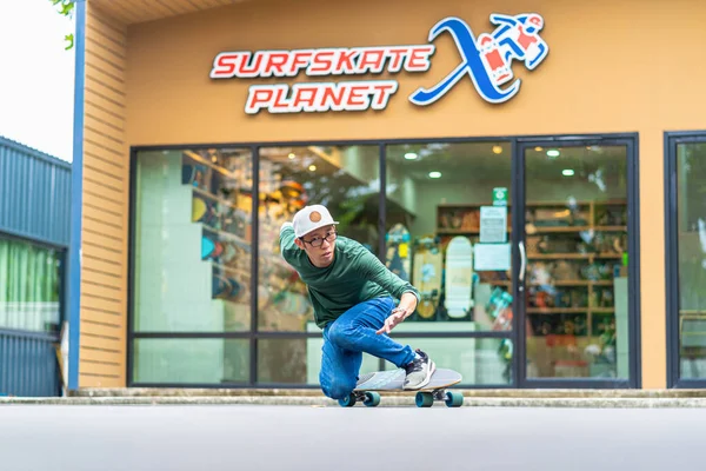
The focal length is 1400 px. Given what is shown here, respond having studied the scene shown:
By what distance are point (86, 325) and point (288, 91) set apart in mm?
3751

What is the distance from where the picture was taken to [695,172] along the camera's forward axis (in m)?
16.2

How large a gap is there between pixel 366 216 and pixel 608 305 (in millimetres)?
3043

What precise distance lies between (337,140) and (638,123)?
358cm

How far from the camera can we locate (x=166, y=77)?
17594 mm

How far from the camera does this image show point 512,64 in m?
16.5

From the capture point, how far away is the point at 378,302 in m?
10.4

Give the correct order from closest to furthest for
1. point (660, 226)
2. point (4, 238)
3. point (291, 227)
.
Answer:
point (291, 227) → point (660, 226) → point (4, 238)

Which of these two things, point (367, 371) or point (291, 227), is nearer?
point (291, 227)

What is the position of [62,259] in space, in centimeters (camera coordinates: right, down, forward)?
(-564, 47, 2719)

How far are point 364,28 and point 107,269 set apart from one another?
4287mm

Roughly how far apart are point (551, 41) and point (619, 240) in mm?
2486

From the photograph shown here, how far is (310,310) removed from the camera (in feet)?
55.7

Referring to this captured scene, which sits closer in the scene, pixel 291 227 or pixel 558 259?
pixel 291 227

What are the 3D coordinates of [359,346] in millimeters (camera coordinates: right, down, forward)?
(47, 804, 10117)

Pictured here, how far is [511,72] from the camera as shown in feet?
54.3

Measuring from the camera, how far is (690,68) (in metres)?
16.3

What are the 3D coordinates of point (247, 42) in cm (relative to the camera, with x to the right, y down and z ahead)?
(-131, -239, 1739)

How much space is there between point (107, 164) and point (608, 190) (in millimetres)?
6062

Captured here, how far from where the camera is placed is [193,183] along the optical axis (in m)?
17.5

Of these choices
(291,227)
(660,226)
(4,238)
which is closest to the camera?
(291,227)

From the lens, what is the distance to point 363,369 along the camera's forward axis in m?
16.5
